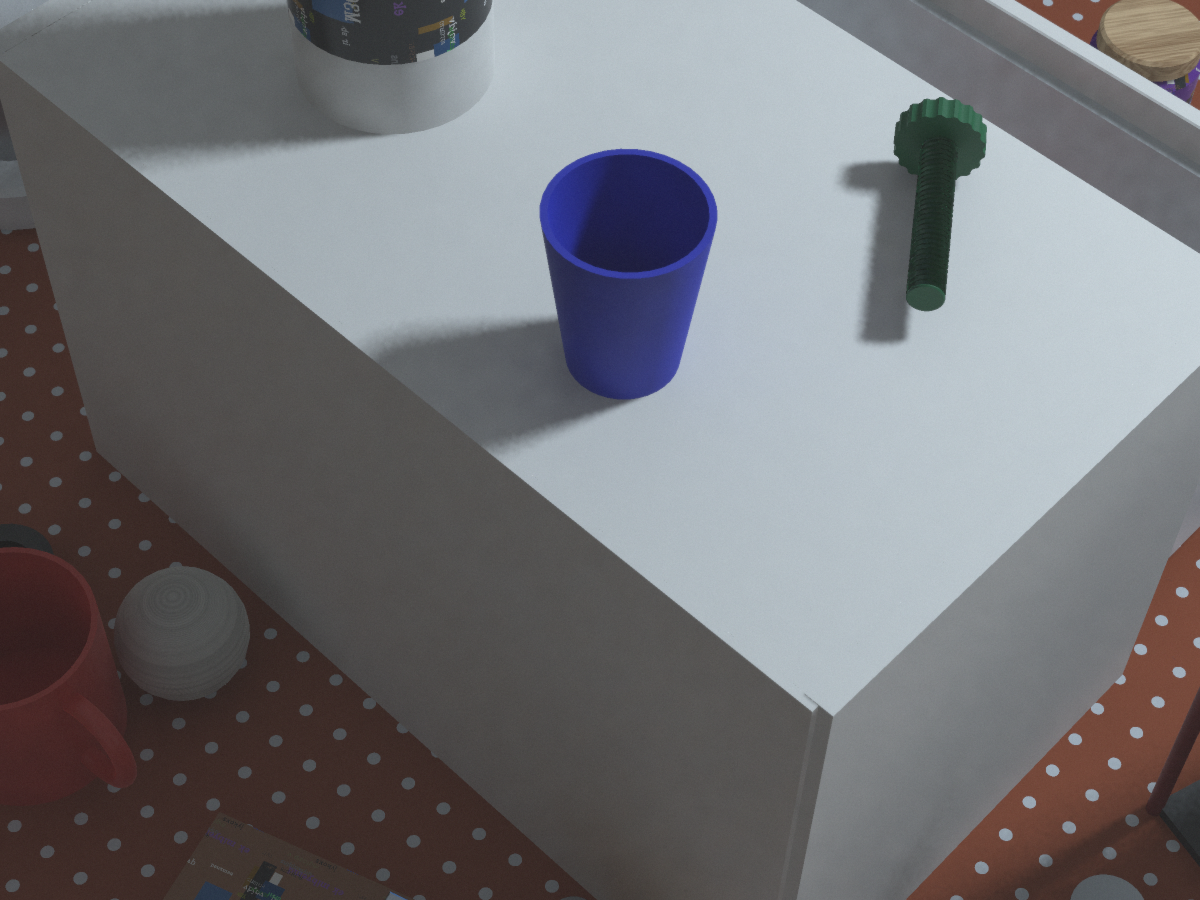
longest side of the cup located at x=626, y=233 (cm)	9.5
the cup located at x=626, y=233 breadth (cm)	5.9
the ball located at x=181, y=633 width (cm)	6.5
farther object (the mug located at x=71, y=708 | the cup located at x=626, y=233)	mug
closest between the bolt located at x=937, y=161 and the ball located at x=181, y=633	bolt
